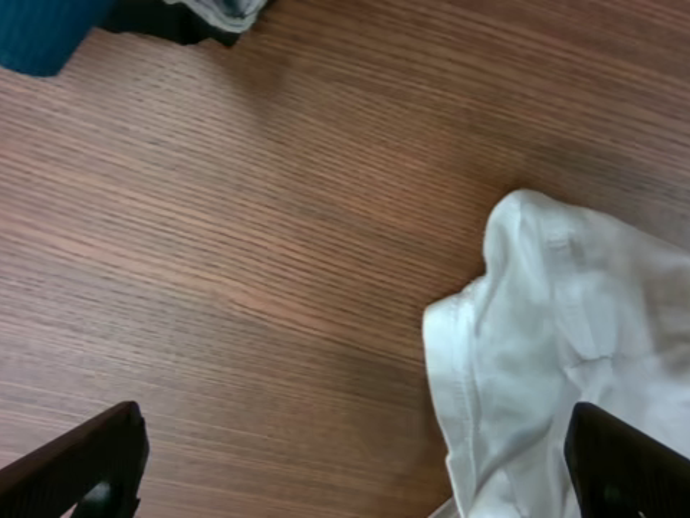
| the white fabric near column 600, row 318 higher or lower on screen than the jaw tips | Higher. |
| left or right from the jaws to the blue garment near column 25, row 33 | Left. |
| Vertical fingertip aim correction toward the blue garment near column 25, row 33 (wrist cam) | Up. |
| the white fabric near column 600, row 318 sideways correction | 8.6 cm right. |
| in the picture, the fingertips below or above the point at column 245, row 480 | Above. |
